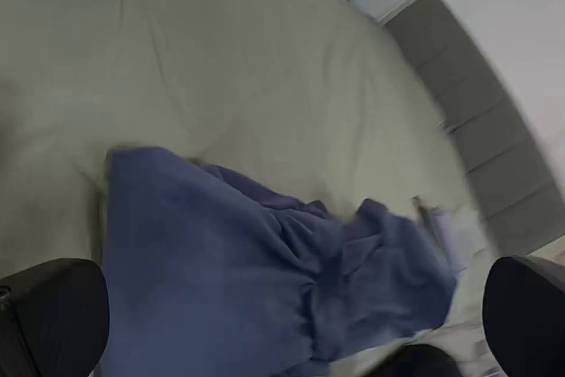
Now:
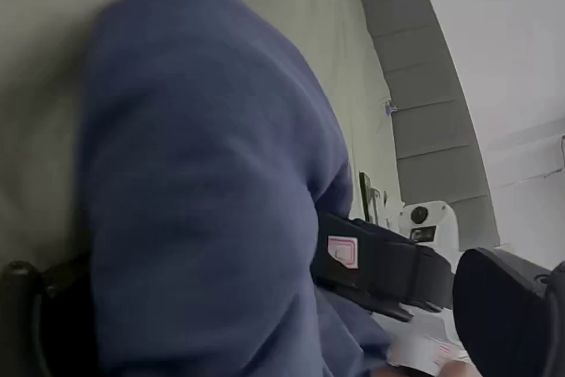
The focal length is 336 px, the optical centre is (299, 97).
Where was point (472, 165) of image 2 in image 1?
[532, 157]
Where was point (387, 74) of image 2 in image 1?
[436, 98]
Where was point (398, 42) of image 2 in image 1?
[438, 66]
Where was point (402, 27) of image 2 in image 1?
[438, 51]
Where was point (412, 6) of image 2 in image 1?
[442, 28]
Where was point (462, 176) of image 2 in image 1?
[526, 170]
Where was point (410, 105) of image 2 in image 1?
[463, 120]
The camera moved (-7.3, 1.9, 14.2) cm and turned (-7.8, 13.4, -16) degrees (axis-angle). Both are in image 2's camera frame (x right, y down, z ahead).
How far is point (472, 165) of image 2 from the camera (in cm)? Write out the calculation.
In image 1: (532, 157)
Lens distortion: too large to triangulate
Estimated depth ≈ 92.9 cm
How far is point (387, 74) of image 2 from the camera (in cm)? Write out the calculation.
In image 1: (436, 98)
Lens distortion: too large to triangulate
Estimated depth ≈ 111.5 cm
